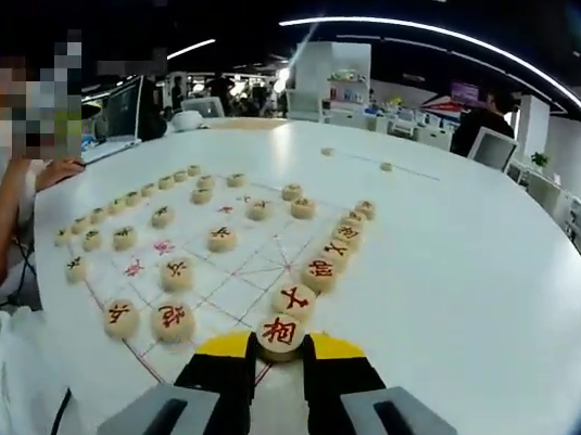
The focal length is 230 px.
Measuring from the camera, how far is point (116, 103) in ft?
2.239

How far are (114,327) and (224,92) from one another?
523.6 cm

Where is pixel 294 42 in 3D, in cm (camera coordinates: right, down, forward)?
(15.5, -391.0, 404.3)

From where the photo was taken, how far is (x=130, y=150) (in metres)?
0.615

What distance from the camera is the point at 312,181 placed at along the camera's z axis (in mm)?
350

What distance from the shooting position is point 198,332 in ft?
0.404

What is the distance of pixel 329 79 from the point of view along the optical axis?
137.81 inches

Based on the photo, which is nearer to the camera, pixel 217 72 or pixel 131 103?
pixel 131 103

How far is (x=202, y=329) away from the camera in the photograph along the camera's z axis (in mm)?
126

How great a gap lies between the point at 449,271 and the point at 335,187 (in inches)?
8.01

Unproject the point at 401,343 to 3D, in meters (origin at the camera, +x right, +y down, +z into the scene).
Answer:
(0.073, 0.080, 0.120)

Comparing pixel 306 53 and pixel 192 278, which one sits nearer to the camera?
pixel 192 278

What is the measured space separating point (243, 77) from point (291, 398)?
565.4cm

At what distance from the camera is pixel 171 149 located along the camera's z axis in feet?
1.853

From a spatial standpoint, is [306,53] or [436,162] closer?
[436,162]

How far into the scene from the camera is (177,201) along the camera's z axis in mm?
276

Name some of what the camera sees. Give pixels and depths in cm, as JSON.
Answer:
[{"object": "large white table", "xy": [470, 268], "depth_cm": 18.0}, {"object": "thin chessboard", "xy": [253, 273], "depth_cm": 17.3}]

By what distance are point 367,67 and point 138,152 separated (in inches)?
160.36
